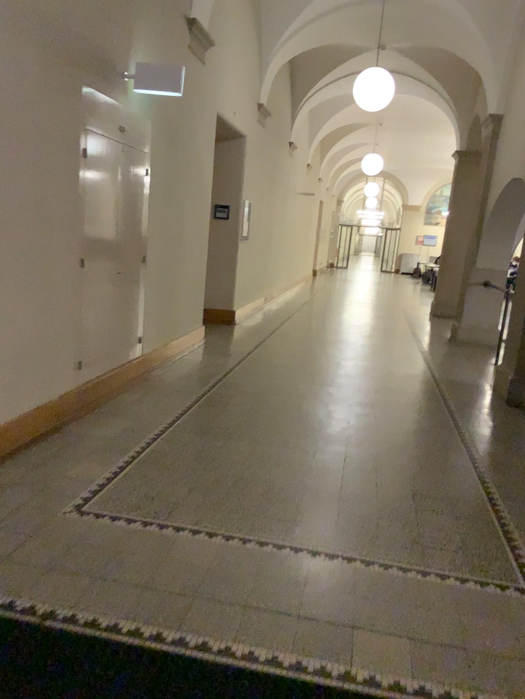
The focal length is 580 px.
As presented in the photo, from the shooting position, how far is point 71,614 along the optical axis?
6.65 ft

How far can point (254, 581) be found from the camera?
7.59 ft

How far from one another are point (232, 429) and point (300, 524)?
1.33 meters

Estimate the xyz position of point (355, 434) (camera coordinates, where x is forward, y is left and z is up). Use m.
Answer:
(4.14, -0.67, -0.66)

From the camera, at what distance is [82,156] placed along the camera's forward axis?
3.76 m

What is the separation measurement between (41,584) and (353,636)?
1.17 metres

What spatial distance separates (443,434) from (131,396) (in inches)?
95.9

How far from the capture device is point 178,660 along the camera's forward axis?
73.1 inches

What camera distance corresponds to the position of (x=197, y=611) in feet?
6.90

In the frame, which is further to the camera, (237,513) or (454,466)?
(454,466)

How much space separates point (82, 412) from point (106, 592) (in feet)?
6.93

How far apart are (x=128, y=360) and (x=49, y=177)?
1899 mm

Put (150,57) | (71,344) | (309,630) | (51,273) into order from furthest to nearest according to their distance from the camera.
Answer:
(150,57), (71,344), (51,273), (309,630)

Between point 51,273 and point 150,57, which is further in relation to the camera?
point 150,57

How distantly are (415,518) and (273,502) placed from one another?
2.39 ft

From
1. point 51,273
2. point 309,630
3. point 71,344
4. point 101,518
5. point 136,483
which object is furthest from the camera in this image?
point 71,344

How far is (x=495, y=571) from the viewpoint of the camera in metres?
2.55

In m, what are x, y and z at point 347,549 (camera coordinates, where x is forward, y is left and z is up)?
(2.62, -0.39, -0.94)

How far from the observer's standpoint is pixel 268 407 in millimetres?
4586

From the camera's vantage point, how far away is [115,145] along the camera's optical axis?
422 cm

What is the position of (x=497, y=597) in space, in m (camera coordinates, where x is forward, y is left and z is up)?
(2.36, -0.96, -1.04)

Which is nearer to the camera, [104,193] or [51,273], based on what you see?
[51,273]

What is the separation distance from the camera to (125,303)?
4.73m
